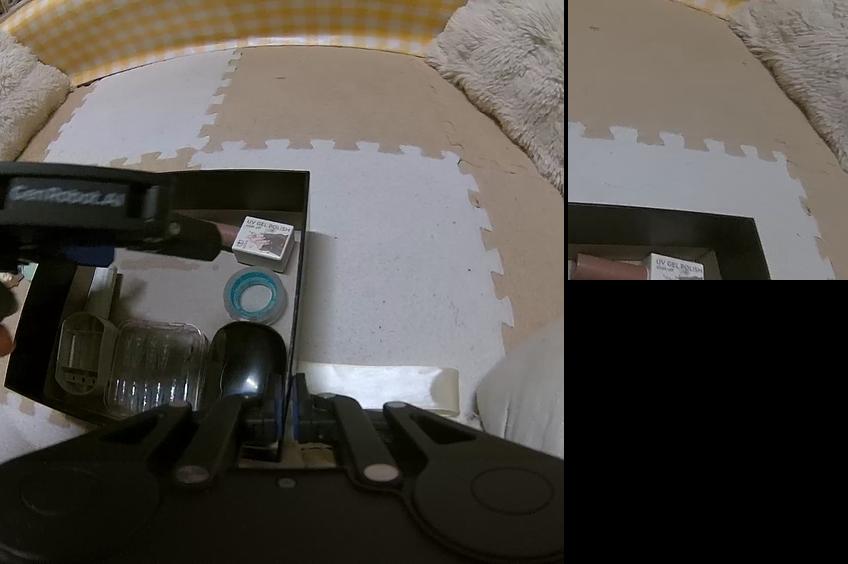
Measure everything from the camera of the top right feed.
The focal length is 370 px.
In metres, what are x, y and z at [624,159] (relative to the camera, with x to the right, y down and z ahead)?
(-0.065, 0.015, 0.283)

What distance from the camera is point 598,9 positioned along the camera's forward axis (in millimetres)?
409

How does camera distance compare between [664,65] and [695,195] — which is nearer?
[695,195]

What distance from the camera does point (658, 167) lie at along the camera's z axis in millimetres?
297

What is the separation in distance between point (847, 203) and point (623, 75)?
31.2cm

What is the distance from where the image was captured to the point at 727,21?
0.578m

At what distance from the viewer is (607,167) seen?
10.57 inches

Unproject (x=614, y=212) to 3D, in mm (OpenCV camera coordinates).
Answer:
(-47, 35, 175)

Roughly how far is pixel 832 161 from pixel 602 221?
1.247 feet

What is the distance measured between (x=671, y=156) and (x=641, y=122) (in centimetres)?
4.1

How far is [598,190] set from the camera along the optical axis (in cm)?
25.2

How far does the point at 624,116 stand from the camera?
0.315 m

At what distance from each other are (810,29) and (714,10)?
15.8cm

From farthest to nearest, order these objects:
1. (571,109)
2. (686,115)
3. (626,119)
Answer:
(686,115) > (626,119) > (571,109)

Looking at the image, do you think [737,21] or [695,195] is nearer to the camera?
[695,195]

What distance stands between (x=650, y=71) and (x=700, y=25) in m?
0.174

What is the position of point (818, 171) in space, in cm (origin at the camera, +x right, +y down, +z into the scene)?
(13.9, 3.3, 44.7)

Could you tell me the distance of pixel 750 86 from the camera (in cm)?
47.7

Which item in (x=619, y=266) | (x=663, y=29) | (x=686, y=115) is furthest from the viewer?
(x=663, y=29)

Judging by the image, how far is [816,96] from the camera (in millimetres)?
491

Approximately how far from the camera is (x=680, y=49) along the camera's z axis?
0.440 meters

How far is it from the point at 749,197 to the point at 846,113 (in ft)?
0.723

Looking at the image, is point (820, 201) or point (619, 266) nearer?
point (619, 266)
